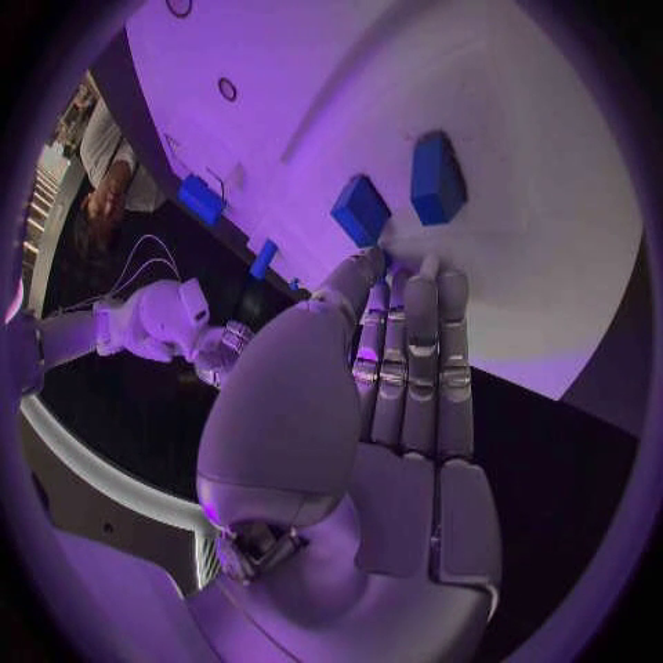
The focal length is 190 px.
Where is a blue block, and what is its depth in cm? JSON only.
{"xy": [359, 210], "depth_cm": 6.8}
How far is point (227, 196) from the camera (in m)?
0.177
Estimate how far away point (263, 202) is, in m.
0.142
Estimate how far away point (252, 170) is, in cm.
10.8
